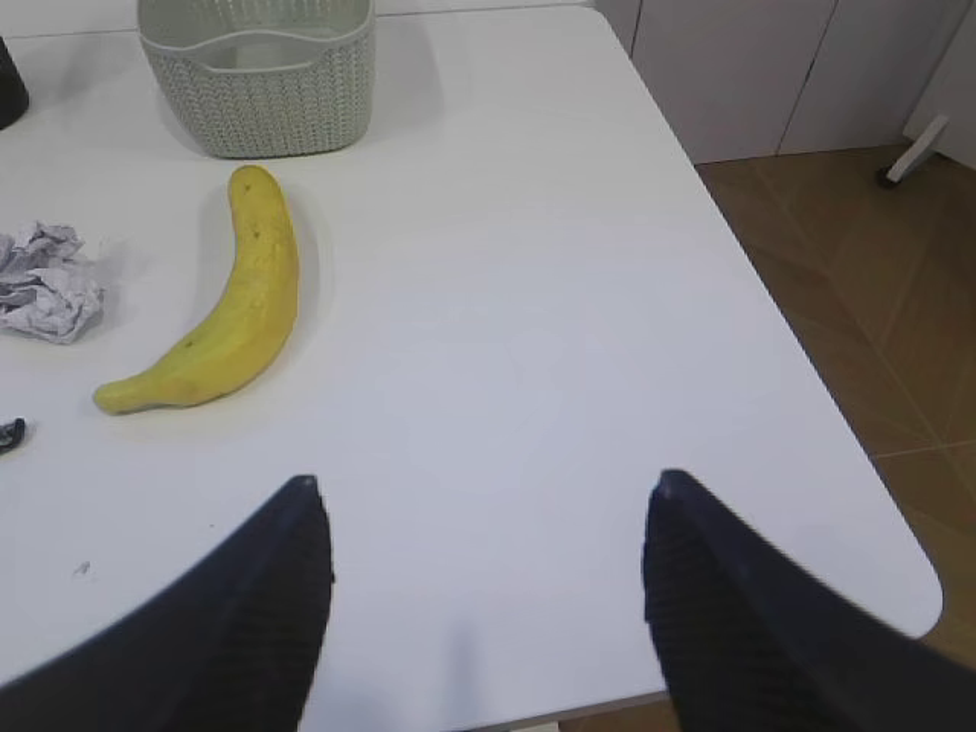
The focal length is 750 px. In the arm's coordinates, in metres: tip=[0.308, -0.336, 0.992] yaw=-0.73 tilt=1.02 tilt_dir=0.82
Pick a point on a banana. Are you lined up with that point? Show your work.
Banana: at (235, 343)
Going straight down, the gripper lands at: (455, 711)
Gap right in the image ≈ -0.115 m
Gap up in the image ≈ 0.170 m
Image right, in the arm's axes = (cos(yaw), sin(yaw)) = (cos(-0.73), sin(-0.73)) = (0.745, -0.667)
Image up, in the arm's axes = (-sin(yaw), cos(yaw)) = (0.667, 0.745)
Move = gap right × image right + gap up × image up = -0.115 × (0.745, -0.667) + 0.170 × (0.667, 0.745) = (0.028, 0.203) m
New position = tip + move = (0.308, -0.336) + (0.028, 0.203) = (0.336, -0.133) m
Length of the move = √(0.028² + 0.203²) = 0.205 m
Lined up (within 0.02 m)? 0.205 ≥ 0.02, so no
